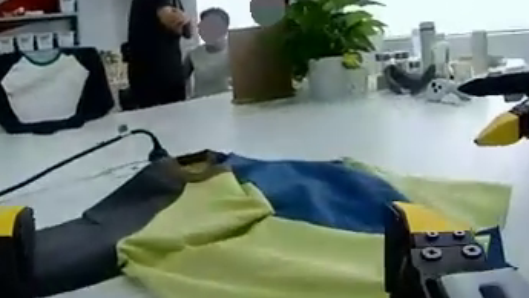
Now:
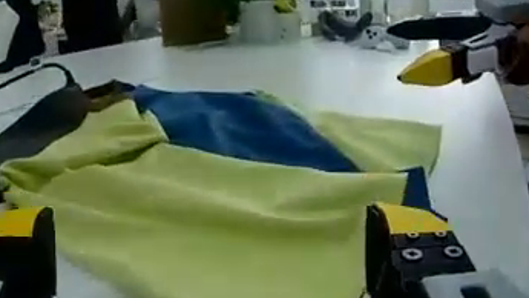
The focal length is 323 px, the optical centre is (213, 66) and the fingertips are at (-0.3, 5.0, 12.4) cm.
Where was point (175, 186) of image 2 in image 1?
[297, 260]
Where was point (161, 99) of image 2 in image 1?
[257, 169]
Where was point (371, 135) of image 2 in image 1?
[453, 199]
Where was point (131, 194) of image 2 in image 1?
[251, 268]
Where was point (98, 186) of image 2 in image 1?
[218, 261]
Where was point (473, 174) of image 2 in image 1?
out of view
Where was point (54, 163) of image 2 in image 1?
[173, 240]
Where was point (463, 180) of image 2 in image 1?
out of view
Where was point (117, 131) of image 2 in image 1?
[224, 205]
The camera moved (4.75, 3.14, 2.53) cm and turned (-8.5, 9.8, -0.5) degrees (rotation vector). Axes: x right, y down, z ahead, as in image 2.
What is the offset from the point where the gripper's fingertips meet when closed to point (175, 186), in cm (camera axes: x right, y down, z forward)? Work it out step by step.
Same point in image 1: (297, 260)
Lens distortion: too large to triangulate
Estimated depth ≈ 20.2 cm
Right of the camera ≈ -2.5 cm
Down from the camera ≈ 7.9 cm
From the fingertips = (right, down, depth) − fingertips = (-2.5, 7.9, 20.2) − (-0.3, 5.0, 12.4) = (-2.2, 2.9, 7.8) cm
Between the fingers? no
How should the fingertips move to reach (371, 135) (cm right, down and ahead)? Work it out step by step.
Same point in image 1: (453, 199)
Lens distortion: too large to triangulate
Estimated depth ≈ 25.2 cm
Right of the camera ≈ 13.7 cm
Down from the camera ≈ 6.0 cm
From the fingertips = (right, down, depth) − fingertips = (13.7, 6.0, 25.2) − (-0.3, 5.0, 12.4) = (14.0, 1.0, 12.8) cm
Between the fingers? no
